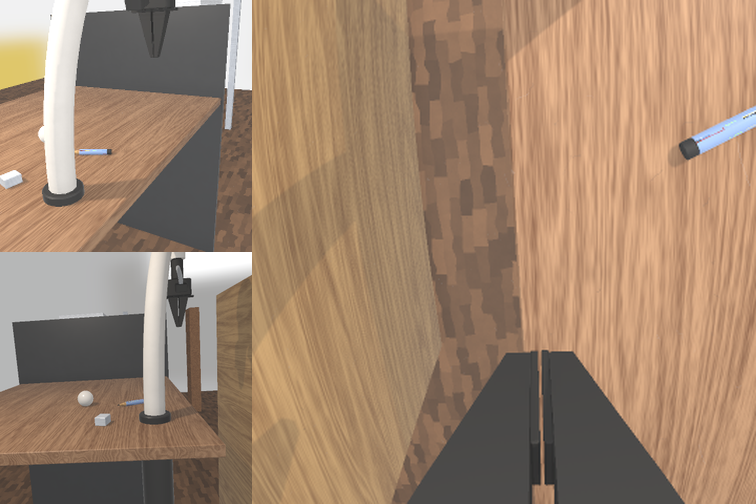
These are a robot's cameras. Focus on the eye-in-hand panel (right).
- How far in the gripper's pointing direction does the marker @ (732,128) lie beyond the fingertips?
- 25 cm.
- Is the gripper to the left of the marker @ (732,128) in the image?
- Yes.
